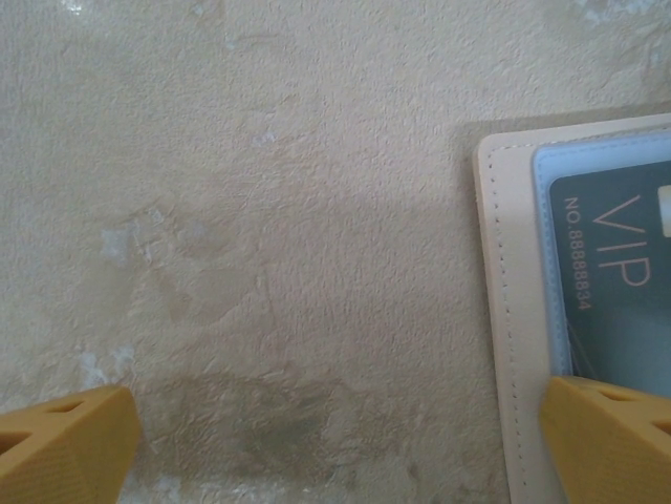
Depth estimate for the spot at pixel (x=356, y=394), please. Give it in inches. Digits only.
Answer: 3.9
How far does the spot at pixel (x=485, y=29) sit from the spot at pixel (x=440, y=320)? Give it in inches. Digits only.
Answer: 2.8
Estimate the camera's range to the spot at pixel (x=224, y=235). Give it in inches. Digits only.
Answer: 3.9
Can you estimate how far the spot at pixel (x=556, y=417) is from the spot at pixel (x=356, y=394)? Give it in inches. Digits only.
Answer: 1.7
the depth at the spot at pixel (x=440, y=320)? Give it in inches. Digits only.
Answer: 3.9
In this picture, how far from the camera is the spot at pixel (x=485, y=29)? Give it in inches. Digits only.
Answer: 3.9
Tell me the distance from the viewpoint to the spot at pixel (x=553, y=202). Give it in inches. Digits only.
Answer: 3.8
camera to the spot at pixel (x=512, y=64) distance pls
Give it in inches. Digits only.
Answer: 3.9
